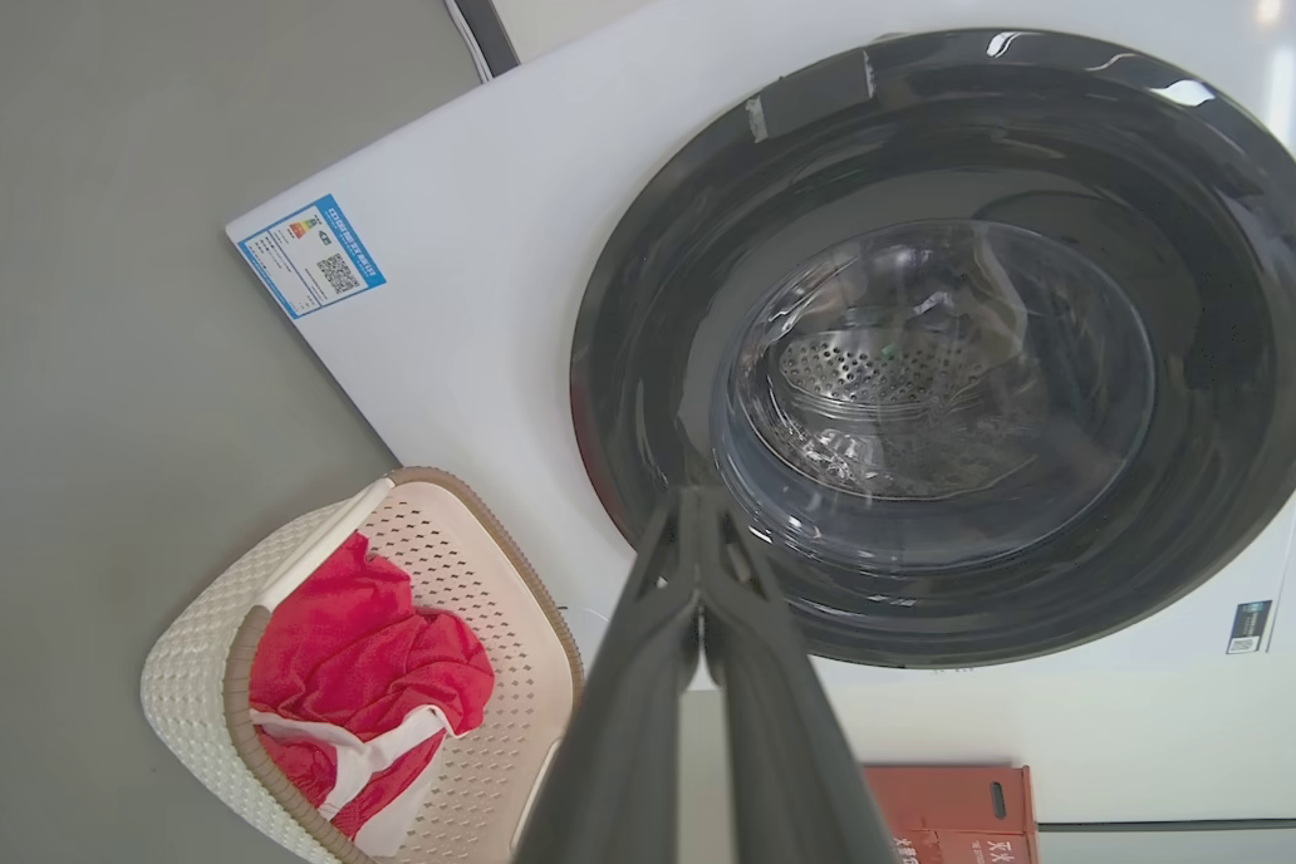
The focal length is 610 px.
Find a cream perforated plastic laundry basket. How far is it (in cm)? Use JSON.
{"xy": [432, 529], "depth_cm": 49.3}
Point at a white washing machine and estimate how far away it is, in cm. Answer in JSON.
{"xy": [978, 265], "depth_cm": 40.4}
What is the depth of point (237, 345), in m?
0.475
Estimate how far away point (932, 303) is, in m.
0.436
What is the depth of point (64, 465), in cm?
36.4
